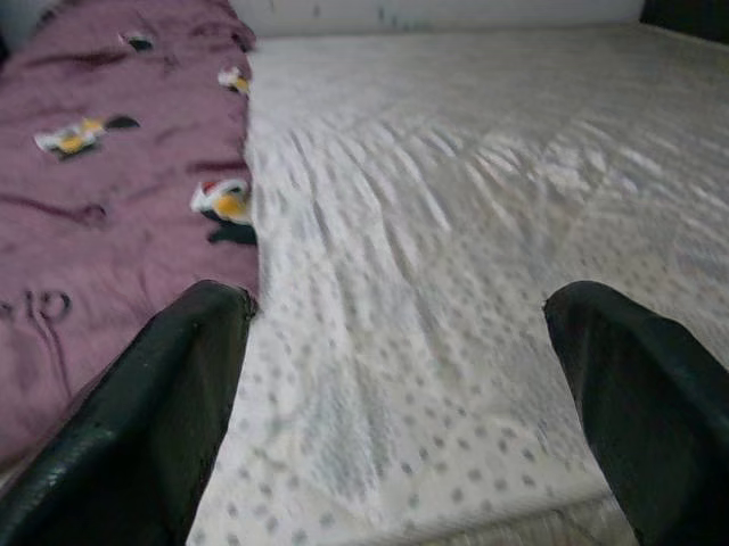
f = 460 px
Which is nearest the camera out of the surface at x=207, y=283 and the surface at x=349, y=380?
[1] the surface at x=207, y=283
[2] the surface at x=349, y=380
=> 1
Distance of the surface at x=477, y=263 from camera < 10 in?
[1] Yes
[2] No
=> 2
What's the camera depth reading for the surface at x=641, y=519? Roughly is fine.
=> 3 in
